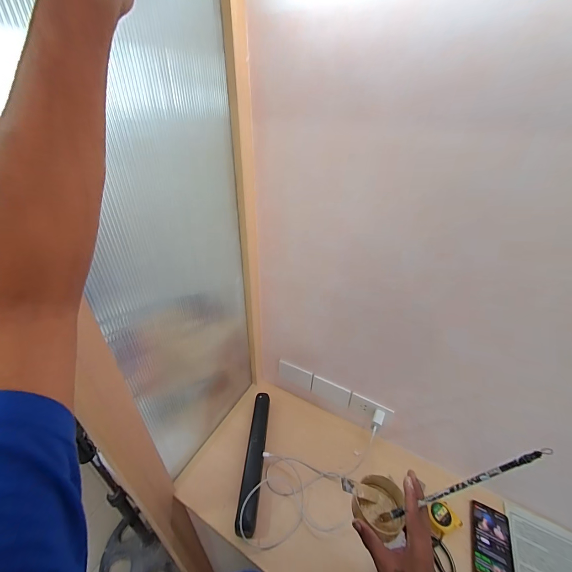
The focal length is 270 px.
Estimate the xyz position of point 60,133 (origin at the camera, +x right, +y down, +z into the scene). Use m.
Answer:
(-0.173, -0.117, 0.207)

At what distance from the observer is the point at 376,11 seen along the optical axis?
403 millimetres

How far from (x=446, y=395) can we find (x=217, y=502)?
0.631 metres

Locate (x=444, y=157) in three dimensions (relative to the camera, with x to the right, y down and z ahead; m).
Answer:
(0.275, -0.223, 0.468)

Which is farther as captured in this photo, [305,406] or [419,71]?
[305,406]

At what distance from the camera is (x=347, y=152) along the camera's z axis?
0.559 metres

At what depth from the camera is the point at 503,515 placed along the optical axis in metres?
0.641

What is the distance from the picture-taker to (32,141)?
20.0 centimetres

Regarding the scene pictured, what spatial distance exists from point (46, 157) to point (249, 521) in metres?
0.747

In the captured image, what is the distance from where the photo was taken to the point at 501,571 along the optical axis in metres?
0.564

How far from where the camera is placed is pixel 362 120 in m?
0.509

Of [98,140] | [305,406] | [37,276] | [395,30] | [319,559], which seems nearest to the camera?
[37,276]

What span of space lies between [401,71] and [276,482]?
921mm

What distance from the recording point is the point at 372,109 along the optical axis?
0.488 m

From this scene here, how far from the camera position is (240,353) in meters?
0.965

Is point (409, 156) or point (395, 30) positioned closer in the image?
point (395, 30)

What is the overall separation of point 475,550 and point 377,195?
0.808 metres

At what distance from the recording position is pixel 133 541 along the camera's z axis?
114.6 cm

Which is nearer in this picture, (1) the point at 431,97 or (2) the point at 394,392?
(1) the point at 431,97

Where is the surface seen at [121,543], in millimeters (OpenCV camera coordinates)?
(-709, 1108, 1162)

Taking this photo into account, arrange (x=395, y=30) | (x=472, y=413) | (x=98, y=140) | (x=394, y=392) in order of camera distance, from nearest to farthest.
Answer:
1. (x=98, y=140)
2. (x=395, y=30)
3. (x=472, y=413)
4. (x=394, y=392)

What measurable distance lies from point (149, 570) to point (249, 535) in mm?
944

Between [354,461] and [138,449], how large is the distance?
540 millimetres
